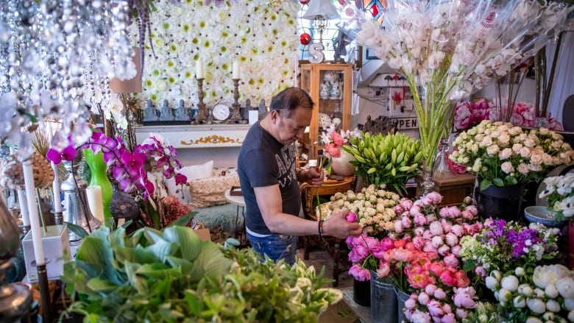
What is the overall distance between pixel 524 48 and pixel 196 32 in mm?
3390

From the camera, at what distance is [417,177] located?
203 cm

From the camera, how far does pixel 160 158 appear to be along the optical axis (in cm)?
156

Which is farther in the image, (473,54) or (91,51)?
(473,54)

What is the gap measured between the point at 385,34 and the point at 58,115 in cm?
142

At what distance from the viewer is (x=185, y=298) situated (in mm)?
598

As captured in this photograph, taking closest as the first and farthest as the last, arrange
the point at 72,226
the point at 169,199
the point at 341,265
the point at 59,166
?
the point at 72,226, the point at 59,166, the point at 169,199, the point at 341,265

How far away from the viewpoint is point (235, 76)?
4195mm

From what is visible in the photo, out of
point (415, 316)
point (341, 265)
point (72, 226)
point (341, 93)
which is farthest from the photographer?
point (341, 93)

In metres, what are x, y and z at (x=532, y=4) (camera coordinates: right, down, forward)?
(0.94, -0.60, 1.56)

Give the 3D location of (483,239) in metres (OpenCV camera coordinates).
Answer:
(0.63, 0.25, 1.31)

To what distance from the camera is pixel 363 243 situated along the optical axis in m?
1.52

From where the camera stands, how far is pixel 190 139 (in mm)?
4207

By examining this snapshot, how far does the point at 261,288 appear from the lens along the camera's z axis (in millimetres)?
648

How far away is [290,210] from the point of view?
1801 mm

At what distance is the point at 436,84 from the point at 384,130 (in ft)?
6.96

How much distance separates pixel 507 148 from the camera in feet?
4.76

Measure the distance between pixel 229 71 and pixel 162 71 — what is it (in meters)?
0.72

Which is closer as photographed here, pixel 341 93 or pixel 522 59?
pixel 522 59

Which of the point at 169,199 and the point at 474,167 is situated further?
the point at 169,199

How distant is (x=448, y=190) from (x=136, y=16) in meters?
1.65

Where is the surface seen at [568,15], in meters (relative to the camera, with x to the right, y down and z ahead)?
(1.16, -0.60, 1.67)

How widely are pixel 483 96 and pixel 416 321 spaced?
471 centimetres
